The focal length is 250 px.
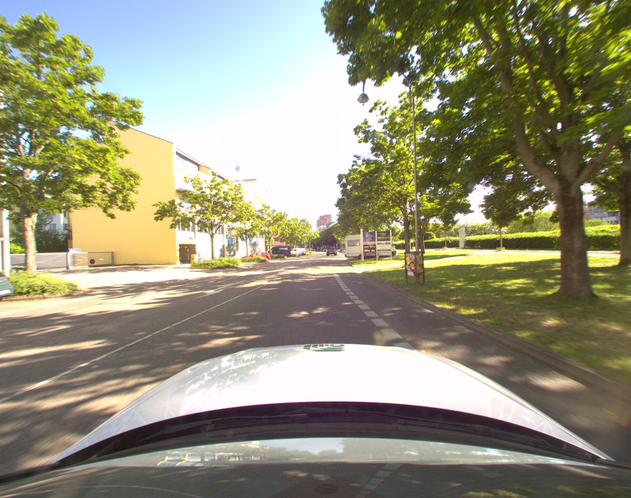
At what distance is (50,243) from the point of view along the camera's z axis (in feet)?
116

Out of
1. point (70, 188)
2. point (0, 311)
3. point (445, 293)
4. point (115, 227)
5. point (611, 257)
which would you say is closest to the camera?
point (445, 293)

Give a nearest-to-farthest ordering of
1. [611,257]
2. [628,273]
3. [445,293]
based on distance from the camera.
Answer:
[445,293] → [628,273] → [611,257]

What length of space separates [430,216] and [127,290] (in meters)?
17.3

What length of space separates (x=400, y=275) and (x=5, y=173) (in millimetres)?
18252

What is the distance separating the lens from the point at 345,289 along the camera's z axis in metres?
9.47

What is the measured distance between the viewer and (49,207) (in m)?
11.0

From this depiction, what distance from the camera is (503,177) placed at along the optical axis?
976 centimetres

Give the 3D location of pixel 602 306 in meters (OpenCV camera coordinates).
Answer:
(6.08, 1.19, 5.21)

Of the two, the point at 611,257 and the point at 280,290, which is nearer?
the point at 280,290

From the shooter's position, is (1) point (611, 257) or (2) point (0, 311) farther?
(1) point (611, 257)

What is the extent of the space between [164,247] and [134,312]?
27.2 m

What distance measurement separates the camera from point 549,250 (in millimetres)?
23544

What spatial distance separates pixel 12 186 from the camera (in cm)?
1105

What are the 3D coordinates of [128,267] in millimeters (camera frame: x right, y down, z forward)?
(-19366, 1937, 26528)

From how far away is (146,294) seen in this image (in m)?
10.5

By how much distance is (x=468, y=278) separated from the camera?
1031 centimetres

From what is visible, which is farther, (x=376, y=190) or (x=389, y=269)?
(x=389, y=269)

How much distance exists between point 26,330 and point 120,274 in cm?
1605

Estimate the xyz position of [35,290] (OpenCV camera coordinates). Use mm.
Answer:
(-11771, 1728, 10870)

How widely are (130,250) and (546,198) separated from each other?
135 ft

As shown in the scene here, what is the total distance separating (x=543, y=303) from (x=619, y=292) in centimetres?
310

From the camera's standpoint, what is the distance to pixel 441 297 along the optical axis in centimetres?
703
